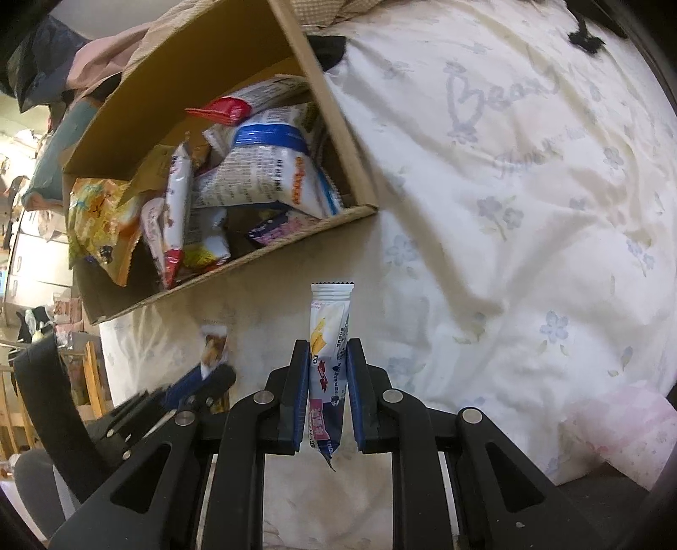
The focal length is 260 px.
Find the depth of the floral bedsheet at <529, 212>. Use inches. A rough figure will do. 5 in.
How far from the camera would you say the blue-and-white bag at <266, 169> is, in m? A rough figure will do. 0.14 m.
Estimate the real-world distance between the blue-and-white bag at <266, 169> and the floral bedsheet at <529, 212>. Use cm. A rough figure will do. 16 cm.
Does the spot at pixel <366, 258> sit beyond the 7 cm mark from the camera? Yes.
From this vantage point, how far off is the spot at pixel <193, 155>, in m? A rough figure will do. 0.22 m.
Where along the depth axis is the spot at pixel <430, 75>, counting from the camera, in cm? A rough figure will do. 17 cm.
